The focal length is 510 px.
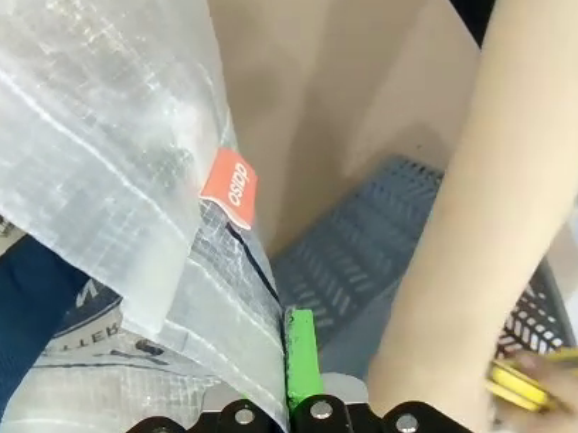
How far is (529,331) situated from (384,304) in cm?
24.6

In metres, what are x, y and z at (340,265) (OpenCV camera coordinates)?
(0.035, 0.032, 0.343)

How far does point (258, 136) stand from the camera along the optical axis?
1.226 feet

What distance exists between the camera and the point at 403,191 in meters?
0.361

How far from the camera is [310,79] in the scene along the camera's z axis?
370mm

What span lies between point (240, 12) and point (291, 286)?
19.6cm

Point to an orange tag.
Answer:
(228,184)

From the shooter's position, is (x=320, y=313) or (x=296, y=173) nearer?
(x=320, y=313)

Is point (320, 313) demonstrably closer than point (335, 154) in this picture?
Yes

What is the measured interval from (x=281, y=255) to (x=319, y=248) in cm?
4.1

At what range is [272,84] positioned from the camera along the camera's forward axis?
363mm

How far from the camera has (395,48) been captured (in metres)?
0.382

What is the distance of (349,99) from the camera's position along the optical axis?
38.6cm

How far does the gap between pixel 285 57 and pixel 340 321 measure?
18.9 cm

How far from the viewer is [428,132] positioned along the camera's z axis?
1.369 feet

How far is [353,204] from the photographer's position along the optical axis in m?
0.394

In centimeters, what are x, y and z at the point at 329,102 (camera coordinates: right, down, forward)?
(3.1, -8.6, 38.1)
